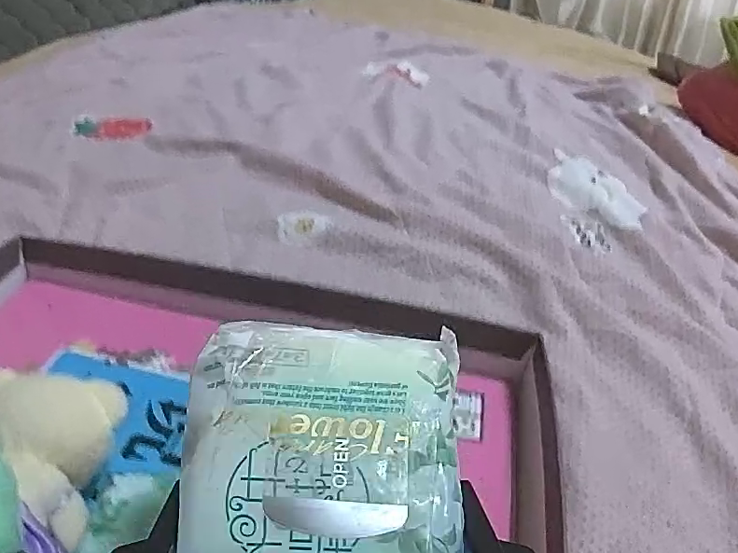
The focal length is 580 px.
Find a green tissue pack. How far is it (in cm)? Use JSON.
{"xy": [329, 509], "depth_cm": 9.3}
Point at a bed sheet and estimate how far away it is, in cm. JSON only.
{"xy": [432, 192], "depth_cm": 41.5}
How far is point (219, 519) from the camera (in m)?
0.095
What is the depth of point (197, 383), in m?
0.110
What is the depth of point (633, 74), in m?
0.985
